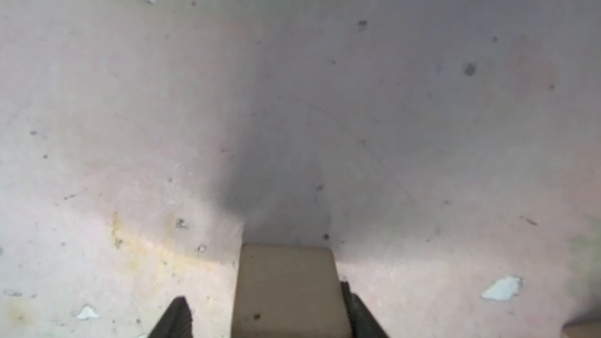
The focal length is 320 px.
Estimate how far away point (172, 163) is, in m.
0.10
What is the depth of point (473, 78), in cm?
8.6
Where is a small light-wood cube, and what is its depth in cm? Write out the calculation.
Position in the image: (290, 322)
Opposite edges: (232, 322), (350, 328)
Size in pixels = √((350 - 232)² + (328 - 322)²) = 118 px
Actual size ≈ 2.8 cm
Depth = focal length · actual size / size in pixels = 320 · 2.8 / 118 = 7.6 cm
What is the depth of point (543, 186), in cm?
9.5
